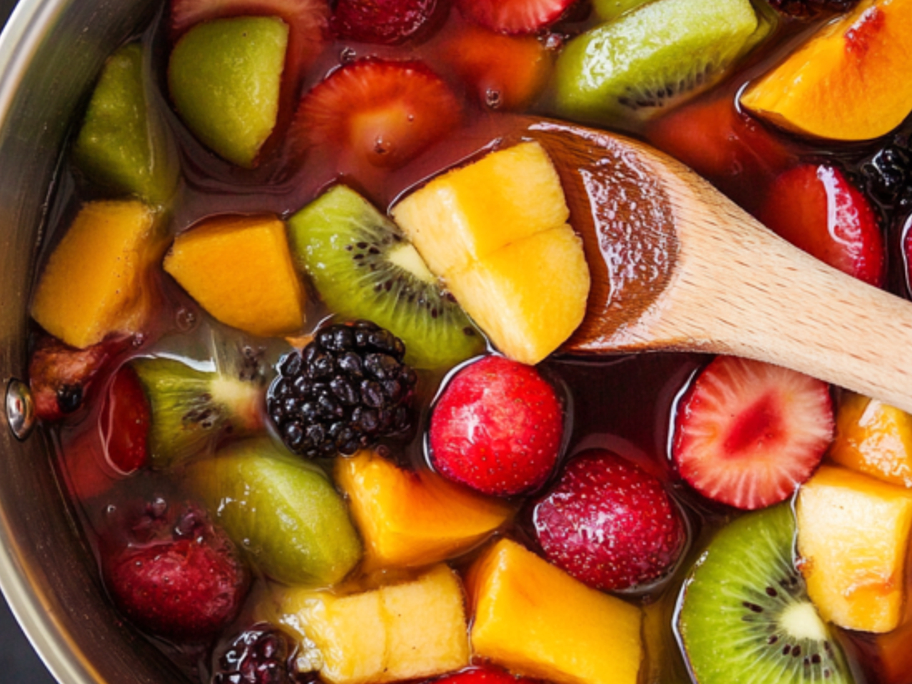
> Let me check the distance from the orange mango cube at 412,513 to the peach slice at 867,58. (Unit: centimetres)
11.1 cm
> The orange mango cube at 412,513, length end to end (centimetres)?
2.9 cm
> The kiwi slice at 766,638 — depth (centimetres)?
24.6 cm
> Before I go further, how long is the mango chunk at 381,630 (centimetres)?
3.2 cm
